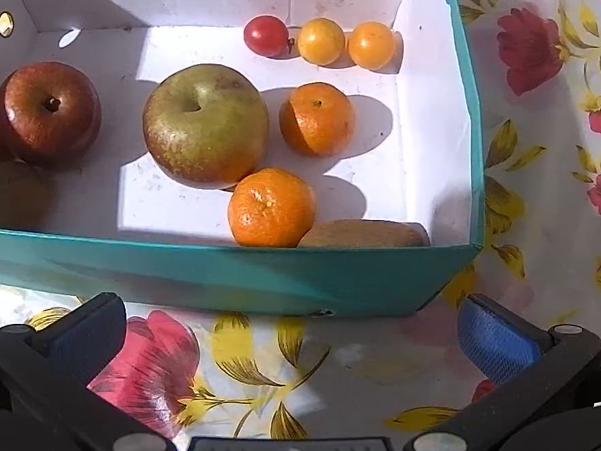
Does moving the red apple near [49, 111] to the image centre require decreasing its x-coordinate? Answer in JSON. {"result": "no"}
As a shutter curtain closes across the frame starting from the right, which is hidden last, the green-red apple near [205, 124] or the red apple near [49, 111]? Answer in JSON. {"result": "the red apple"}
